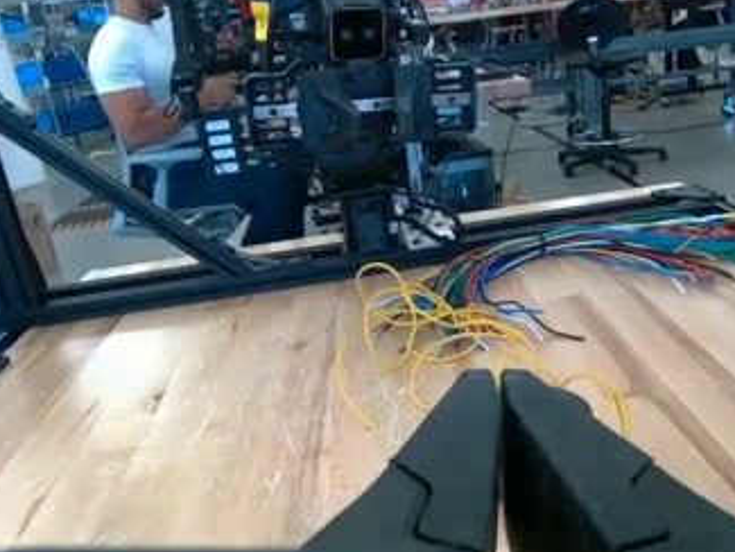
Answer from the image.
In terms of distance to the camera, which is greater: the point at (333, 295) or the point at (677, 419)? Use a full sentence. Comparing the point at (333, 295) with the point at (677, 419), the object at greater depth is the point at (333, 295).
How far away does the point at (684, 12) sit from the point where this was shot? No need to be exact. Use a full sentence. The picture puts the point at (684, 12) at a depth of 428 centimeters.
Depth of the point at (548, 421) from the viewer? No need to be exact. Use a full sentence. From the viewpoint of this photo, the point at (548, 421) is 8 centimeters away.
